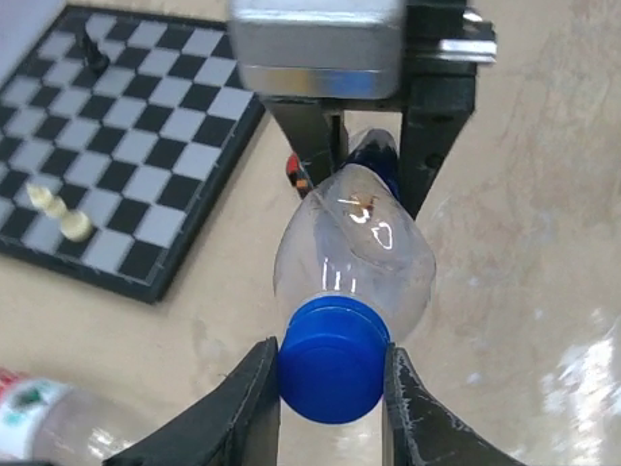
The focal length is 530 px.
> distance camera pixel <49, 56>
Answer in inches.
About 24.8 in.
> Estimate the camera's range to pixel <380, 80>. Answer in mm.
Around 136 mm.
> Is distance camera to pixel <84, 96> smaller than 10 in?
No
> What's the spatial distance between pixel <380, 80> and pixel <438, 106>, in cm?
approx 6.4 cm
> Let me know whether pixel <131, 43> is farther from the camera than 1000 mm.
No
